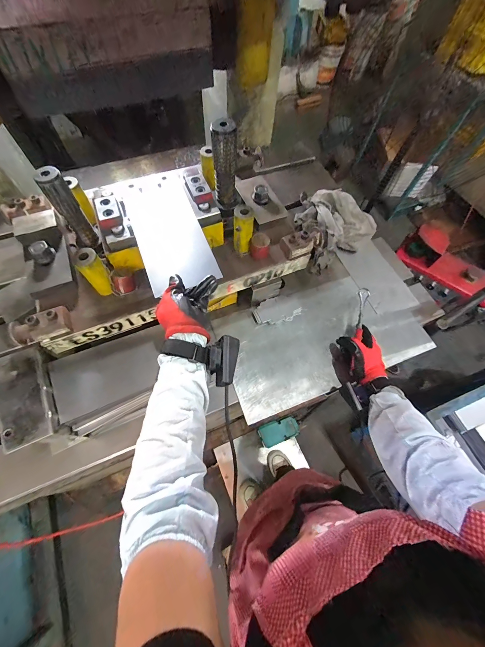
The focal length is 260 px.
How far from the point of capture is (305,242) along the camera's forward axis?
56.1cm

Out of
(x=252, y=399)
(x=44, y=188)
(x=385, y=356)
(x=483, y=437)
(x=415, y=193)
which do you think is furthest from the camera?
(x=415, y=193)

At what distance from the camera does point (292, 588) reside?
0.706ft

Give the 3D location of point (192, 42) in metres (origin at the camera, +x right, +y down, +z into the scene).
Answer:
(-0.056, -0.315, 0.294)

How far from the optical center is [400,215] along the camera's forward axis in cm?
241.5

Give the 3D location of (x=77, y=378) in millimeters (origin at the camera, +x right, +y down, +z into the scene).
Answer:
(-316, 105, 501)

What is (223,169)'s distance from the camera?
19.94 inches

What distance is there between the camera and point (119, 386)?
52.2 cm

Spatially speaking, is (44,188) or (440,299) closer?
(44,188)

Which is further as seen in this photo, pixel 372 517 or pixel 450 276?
pixel 450 276

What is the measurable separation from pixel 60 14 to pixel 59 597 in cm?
181.8

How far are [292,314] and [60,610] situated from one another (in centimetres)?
158.4

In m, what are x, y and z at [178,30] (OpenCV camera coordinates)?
(-0.069, -0.315, 0.281)

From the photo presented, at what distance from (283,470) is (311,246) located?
1.07 metres

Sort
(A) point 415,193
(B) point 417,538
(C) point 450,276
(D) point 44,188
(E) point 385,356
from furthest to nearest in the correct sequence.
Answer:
(A) point 415,193 > (C) point 450,276 > (E) point 385,356 > (D) point 44,188 > (B) point 417,538

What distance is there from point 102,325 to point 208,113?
3.119 feet

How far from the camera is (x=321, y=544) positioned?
9.55 inches

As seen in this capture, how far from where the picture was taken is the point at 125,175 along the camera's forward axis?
3.809ft

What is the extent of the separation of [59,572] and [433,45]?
138.45 inches

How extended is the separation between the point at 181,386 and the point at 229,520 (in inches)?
43.59

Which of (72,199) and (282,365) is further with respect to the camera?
(282,365)

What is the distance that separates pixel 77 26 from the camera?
0.26 m

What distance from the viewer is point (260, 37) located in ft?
0.91
